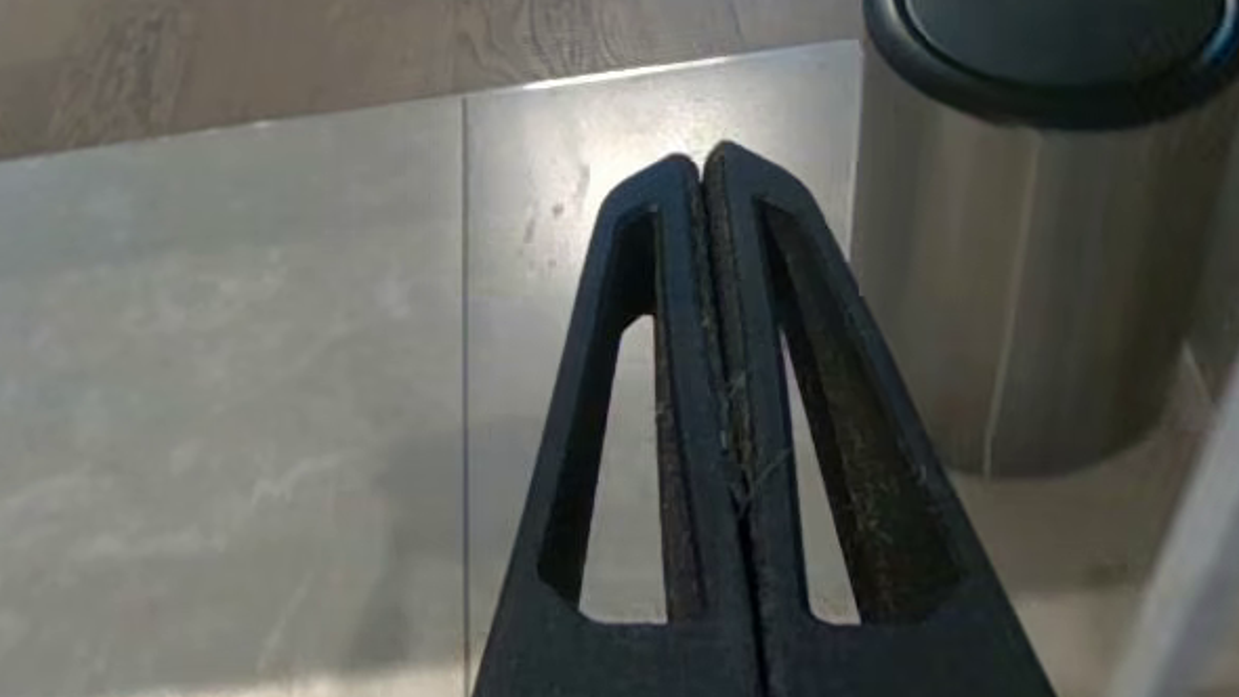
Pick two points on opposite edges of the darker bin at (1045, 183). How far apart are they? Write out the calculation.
True span ≈ 20.2 cm
Edge pixels: (860, 137), (1212, 226)
Span in the image = √((1212 − 860)² + (226 − 137)²) = 363 px
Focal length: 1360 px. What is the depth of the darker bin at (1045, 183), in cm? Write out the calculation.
Distance = focal length × true span ÷ span in the image = 1360 × 20.2 ÷ 363 = 75.7 cm
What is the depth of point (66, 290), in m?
1.094
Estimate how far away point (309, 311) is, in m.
1.050
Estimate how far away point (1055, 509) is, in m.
0.875
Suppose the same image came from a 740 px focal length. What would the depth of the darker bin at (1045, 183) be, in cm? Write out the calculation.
Distance = focal length × true span ÷ span in the image = 740 × 20.2 ÷ 363 = 41.2 cm
